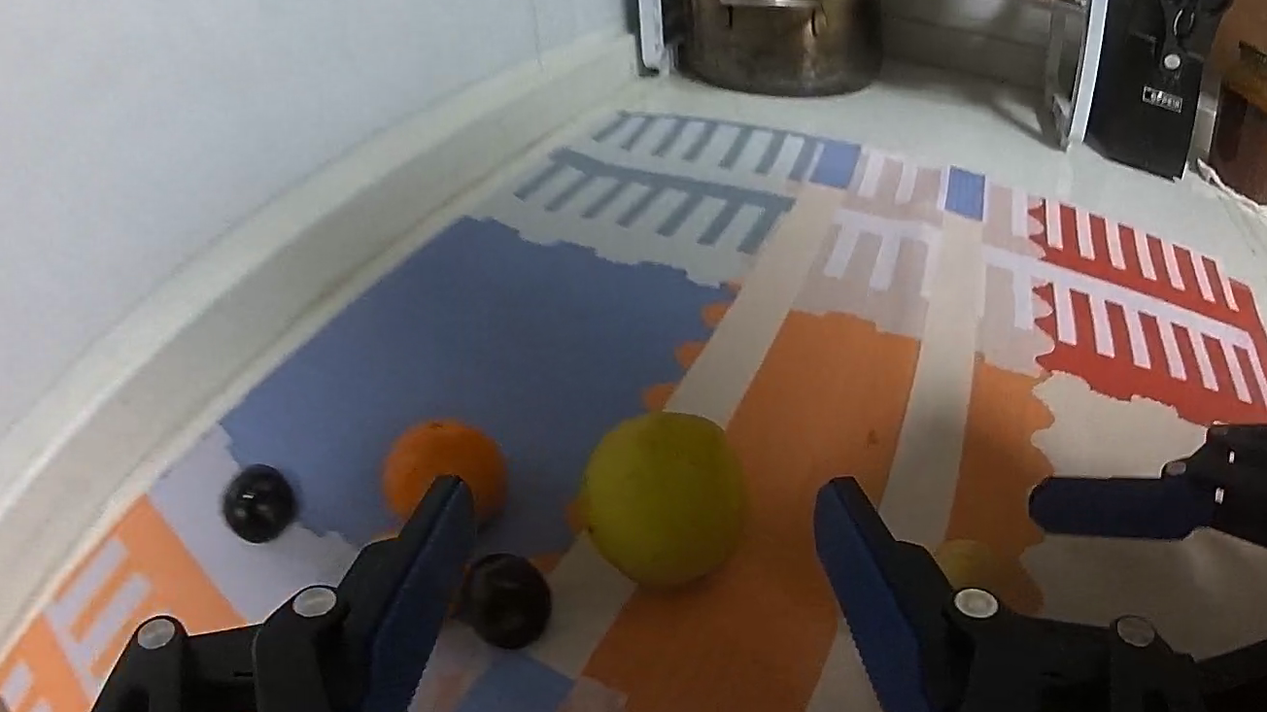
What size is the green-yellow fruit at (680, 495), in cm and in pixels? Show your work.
Physical span ≈ 4.5 cm
Edge pixels: (584, 519), (743, 480)
Apparent span = √((743 − 584)² + (519 − 480)²) = 164 px
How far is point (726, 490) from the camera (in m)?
0.157
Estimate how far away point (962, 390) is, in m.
0.217
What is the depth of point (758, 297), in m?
0.272
